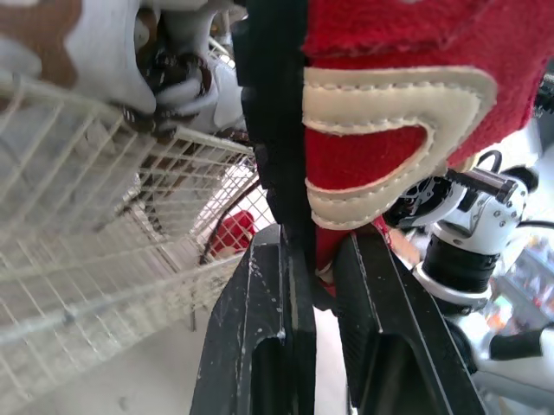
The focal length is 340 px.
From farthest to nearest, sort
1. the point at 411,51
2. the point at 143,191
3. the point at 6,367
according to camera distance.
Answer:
the point at 143,191, the point at 6,367, the point at 411,51

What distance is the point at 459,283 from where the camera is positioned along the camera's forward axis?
0.28 m

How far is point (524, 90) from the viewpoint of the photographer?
0.06 m

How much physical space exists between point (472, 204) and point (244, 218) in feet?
0.75

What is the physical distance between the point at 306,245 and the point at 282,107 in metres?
0.03

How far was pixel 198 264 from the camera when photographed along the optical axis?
36.0 centimetres

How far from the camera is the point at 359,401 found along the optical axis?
66 millimetres

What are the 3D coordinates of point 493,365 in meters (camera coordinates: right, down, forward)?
(0.177, 0.133, 0.278)

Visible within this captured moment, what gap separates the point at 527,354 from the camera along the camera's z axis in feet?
0.87

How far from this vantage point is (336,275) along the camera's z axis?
0.08 metres

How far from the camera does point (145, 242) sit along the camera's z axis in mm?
328

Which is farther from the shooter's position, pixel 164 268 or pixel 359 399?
pixel 164 268

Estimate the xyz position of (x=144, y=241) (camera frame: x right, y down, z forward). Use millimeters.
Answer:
(-130, 35, 329)

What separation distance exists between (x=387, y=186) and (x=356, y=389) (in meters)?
0.04

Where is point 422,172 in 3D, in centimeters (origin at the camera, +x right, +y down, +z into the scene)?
(2.7, -0.6, 6.5)

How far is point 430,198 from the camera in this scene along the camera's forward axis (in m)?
0.19

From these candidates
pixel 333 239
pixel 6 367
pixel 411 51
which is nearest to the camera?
pixel 411 51

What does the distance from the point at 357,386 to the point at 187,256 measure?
31.4 cm

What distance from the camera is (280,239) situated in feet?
0.25

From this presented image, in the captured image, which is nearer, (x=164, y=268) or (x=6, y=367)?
(x=6, y=367)

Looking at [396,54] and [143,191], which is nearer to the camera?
[396,54]
